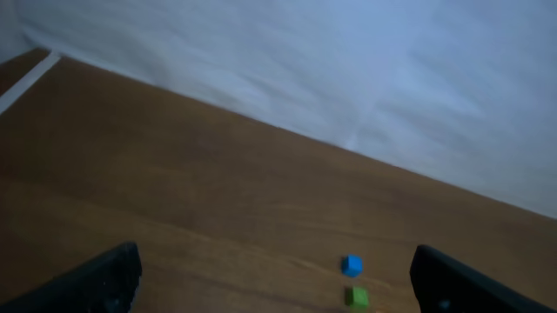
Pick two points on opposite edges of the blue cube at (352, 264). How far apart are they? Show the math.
True size ≈ 3.9 cm
Edge pixels: (352, 255), (352, 276)
Apparent size = 276 - 255 = 21 px
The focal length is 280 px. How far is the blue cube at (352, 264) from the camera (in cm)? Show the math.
Distance from the camera = focal length · true size / apparent size = 280 · 3.9 / 21 = 52.0 cm
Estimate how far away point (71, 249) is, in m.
0.401
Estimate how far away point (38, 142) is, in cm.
50.9
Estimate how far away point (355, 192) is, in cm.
69.7
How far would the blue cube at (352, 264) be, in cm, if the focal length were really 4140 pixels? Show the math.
Distance from the camera = focal length · true size / apparent size = 4140 · 3.9 / 21 = 768.9 cm
